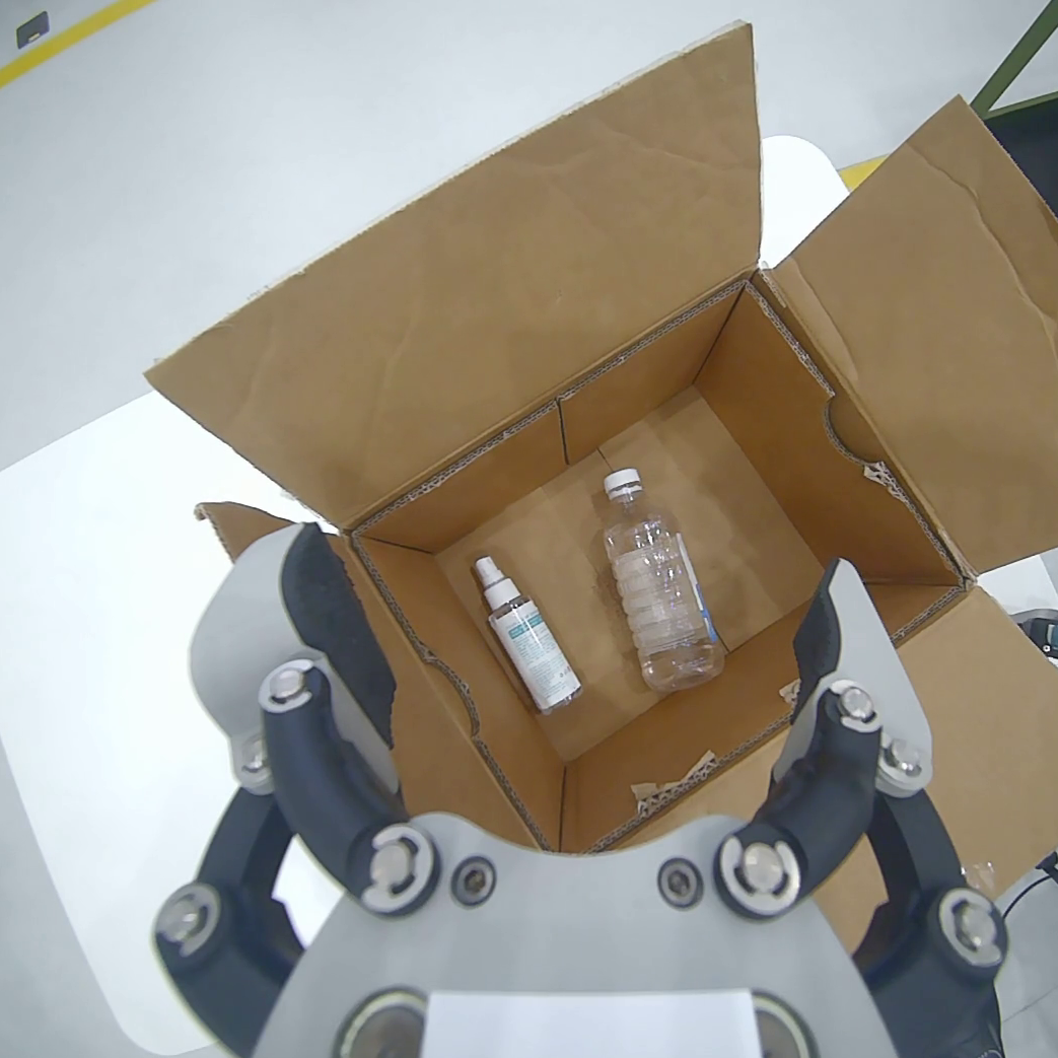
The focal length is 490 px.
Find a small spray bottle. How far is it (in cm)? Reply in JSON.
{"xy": [527, 634], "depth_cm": 39.1}
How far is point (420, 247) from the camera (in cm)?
20.0
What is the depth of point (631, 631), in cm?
42.8
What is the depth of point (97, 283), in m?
1.085
